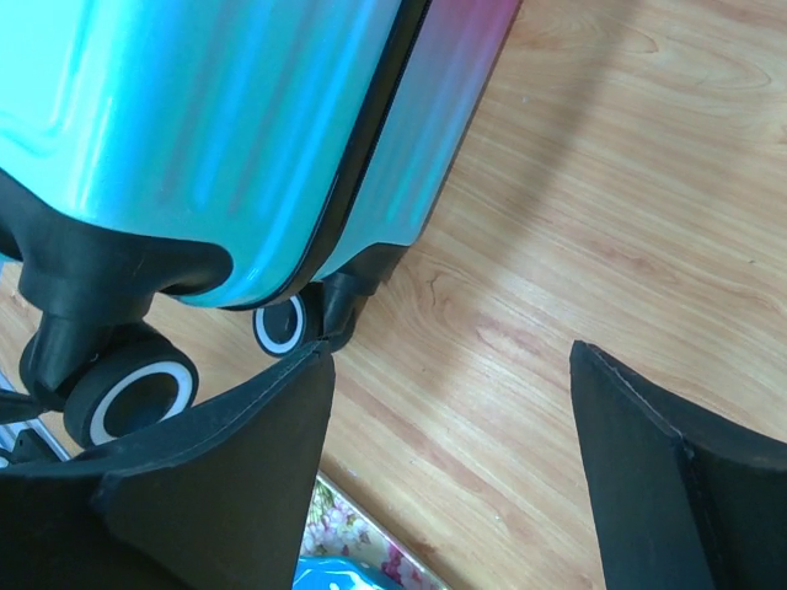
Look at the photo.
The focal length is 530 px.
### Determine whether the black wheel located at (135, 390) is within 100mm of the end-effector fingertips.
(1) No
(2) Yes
1

